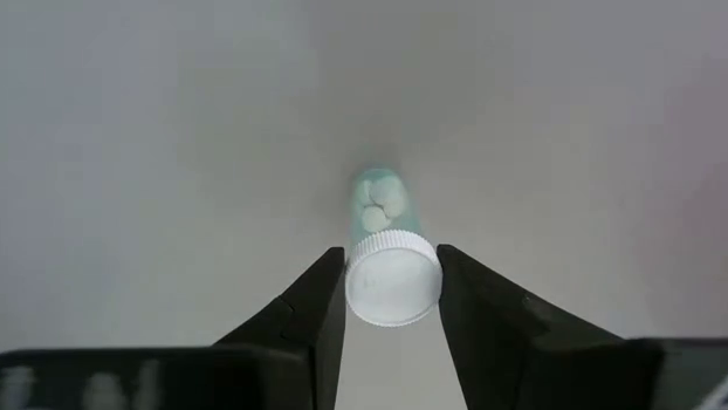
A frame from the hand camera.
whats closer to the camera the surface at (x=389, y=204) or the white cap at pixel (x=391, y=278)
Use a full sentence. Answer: From the camera's viewpoint, the closer of the surface at (x=389, y=204) and the white cap at pixel (x=391, y=278) is the white cap at pixel (x=391, y=278).
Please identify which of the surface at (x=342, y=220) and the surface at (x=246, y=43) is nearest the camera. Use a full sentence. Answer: Of the surface at (x=342, y=220) and the surface at (x=246, y=43), the camera is closer to the surface at (x=246, y=43).
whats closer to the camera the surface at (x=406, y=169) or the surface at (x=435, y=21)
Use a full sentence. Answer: In the depth comparison of the surface at (x=406, y=169) and the surface at (x=435, y=21), the closer one is the surface at (x=435, y=21).
